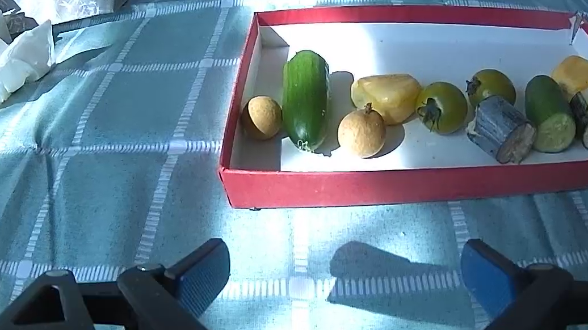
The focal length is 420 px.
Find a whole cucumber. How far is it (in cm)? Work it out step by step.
Location: (306, 100)
Edge pixels: (282, 99), (328, 101)
Span in pixels = sqrt((328 - 282)^2 + (101 - 99)^2) = 46 px
True span ≈ 3.0 cm
Distance from the camera = focal length * true span / span in pixels = 420 * 3.0 / 46 = 27.4 cm
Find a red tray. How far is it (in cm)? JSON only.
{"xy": [450, 173], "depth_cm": 22.3}
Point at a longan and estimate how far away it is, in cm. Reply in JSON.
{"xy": [261, 117], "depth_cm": 26.2}
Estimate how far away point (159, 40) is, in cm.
37.5
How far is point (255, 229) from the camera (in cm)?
22.9
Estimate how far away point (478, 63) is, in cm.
34.3
